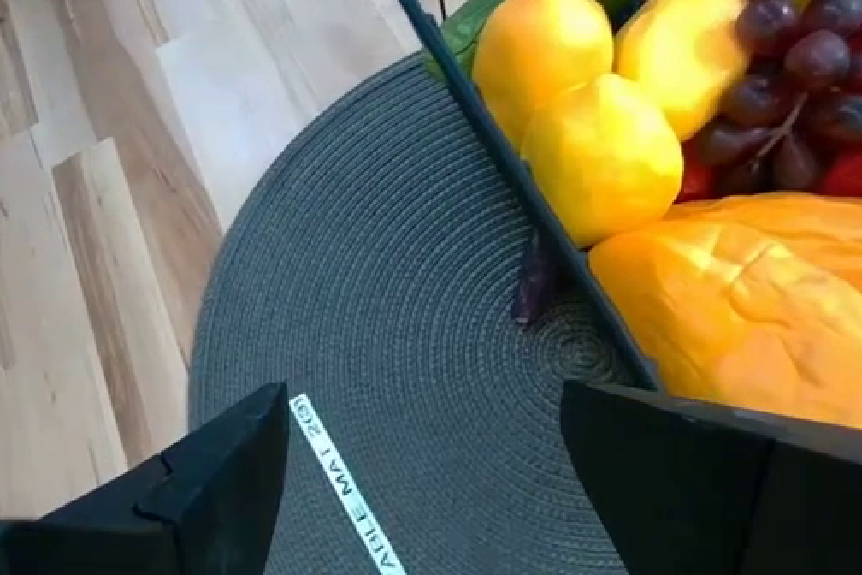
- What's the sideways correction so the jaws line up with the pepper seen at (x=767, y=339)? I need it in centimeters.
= right: 9.1
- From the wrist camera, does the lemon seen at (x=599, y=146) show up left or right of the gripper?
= right
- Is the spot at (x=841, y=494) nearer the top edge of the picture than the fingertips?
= no
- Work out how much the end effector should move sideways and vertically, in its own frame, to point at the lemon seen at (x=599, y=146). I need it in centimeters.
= right: 6.0, up: 4.3
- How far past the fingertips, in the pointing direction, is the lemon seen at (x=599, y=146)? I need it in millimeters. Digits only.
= 86
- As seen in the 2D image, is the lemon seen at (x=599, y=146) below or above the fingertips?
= above
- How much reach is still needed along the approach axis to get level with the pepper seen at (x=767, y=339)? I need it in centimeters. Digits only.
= 3.6
